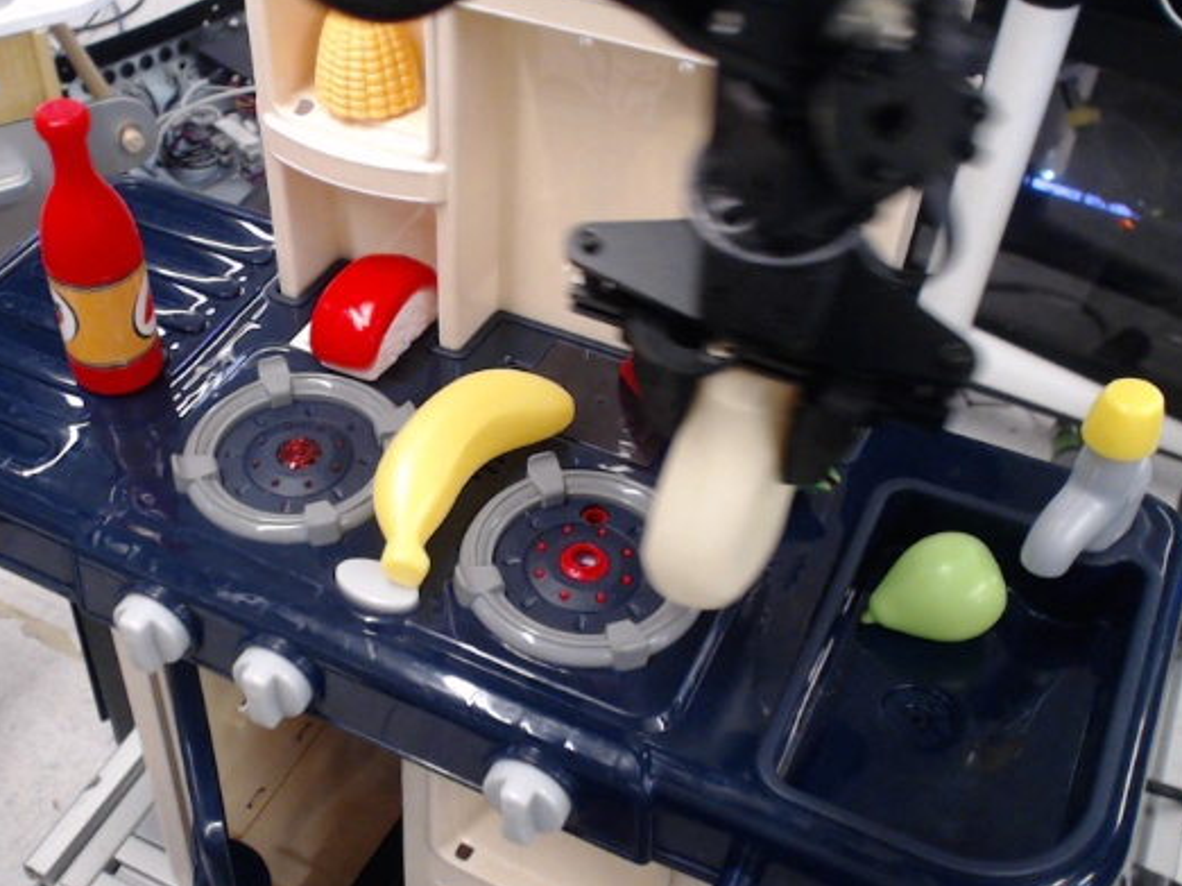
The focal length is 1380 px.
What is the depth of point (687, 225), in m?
0.346
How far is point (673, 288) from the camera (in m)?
0.339
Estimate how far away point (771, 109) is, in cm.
26.1
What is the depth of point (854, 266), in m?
0.336
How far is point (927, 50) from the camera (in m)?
0.241
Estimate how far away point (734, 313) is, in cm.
32.6
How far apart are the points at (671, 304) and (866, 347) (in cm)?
4.7
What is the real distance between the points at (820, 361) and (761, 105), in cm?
8.4
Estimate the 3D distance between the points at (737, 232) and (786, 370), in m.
0.068
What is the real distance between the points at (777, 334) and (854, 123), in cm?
8.3
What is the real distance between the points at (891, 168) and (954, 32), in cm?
2.8
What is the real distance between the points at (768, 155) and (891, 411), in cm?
10.0
